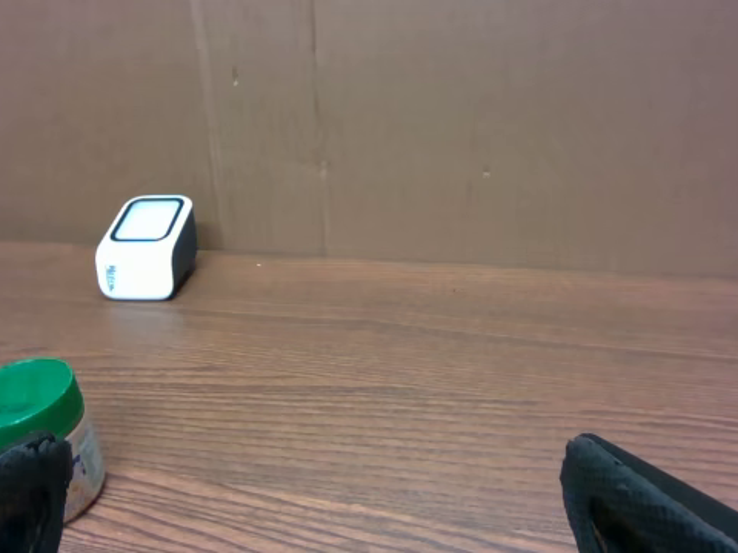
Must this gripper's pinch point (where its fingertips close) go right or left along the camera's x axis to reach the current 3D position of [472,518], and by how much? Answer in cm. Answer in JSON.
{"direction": "right", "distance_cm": 6.9}

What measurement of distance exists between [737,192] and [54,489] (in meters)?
0.650

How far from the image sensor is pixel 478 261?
629mm

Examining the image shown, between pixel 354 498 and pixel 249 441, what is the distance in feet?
0.293

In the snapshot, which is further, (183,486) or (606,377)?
(606,377)

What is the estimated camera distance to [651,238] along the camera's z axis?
1.916 feet

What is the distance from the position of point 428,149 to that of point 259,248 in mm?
260

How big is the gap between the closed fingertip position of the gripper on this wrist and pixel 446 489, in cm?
25.1

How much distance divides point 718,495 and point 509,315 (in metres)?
0.229

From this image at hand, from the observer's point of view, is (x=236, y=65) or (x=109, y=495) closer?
(x=109, y=495)

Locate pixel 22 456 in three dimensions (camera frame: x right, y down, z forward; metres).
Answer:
(-0.057, 0.030, 0.077)

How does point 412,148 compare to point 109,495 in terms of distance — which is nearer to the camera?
point 109,495

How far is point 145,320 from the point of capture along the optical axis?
51.0 cm

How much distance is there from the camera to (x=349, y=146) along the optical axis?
0.593 m

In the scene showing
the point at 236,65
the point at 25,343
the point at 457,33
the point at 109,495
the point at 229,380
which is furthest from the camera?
the point at 236,65

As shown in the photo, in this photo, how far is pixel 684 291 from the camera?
22.22 inches

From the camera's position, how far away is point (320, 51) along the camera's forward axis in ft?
1.812

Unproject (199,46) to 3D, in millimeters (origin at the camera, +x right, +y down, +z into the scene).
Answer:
(-201, -272, 571)

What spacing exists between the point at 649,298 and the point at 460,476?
34.1 centimetres

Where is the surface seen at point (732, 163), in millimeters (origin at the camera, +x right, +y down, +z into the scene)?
(369, -115, 537)

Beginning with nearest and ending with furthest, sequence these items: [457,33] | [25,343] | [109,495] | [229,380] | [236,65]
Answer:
[109,495], [229,380], [25,343], [457,33], [236,65]

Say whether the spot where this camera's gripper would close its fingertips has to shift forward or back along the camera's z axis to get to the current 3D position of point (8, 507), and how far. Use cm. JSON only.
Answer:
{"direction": "back", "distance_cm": 2.1}

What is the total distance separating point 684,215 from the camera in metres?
0.566

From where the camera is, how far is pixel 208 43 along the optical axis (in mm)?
568

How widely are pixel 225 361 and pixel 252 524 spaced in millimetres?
176

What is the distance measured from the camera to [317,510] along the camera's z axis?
0.301 meters

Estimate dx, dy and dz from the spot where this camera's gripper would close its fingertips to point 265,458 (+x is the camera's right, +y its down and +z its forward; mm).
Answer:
(-63, 91, 244)
